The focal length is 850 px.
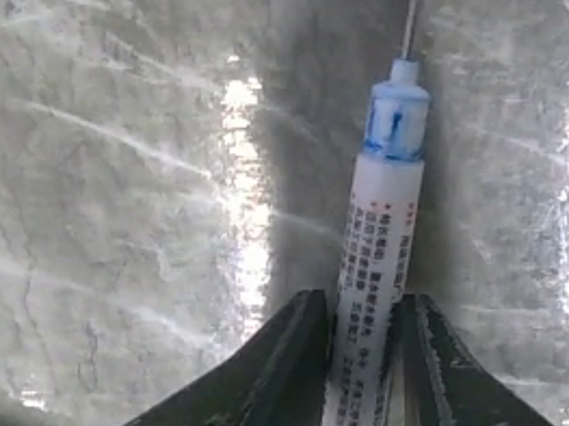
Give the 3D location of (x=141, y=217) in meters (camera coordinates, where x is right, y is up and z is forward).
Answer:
(-0.025, -0.001, 0.154)

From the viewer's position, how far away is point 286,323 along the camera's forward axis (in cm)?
12.5

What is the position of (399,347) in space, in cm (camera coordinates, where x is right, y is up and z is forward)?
(2.0, -2.3, 14.4)

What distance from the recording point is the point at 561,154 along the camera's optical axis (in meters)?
0.140

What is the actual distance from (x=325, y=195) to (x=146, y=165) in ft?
0.103

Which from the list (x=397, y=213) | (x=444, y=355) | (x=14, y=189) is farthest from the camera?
(x=14, y=189)

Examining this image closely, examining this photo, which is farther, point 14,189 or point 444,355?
point 14,189

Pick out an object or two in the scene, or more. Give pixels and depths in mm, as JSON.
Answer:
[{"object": "marble worktop", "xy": [11, 100], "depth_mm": 151}, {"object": "thin white pen", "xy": [377, 206], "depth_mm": 134}]

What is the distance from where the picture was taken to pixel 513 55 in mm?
136

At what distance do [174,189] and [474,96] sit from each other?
5.4 centimetres

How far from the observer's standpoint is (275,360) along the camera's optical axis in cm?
10.8

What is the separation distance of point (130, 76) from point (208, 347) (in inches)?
1.99

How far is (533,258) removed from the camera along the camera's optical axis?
14.5cm

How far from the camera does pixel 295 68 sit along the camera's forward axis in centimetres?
14.3

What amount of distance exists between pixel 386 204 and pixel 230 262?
34mm

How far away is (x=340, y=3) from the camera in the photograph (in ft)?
0.455

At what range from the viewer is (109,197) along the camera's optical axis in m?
0.154

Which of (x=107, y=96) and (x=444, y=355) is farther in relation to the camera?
(x=107, y=96)
